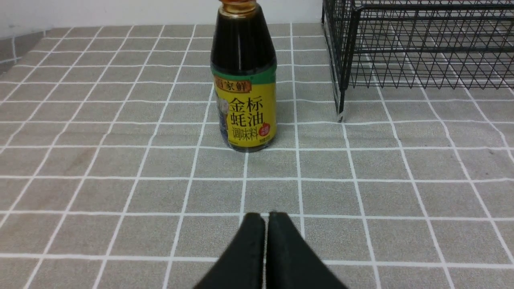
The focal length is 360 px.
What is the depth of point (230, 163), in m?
0.342
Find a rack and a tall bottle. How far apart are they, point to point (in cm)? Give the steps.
Rack: pixel (386, 33), depth ≈ 52.7 cm
Tall bottle: pixel (243, 55), depth ≈ 28.1 cm
Offset in the image plane ≈ 21.8 cm
Depth offset = 52.7 − 28.1 = 24.6 cm
Total distance = √(offset in the image plane² + depth offset²) = √(21.8² + 24.6²) = 32.9 cm
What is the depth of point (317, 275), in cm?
7.8
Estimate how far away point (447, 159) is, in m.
0.339
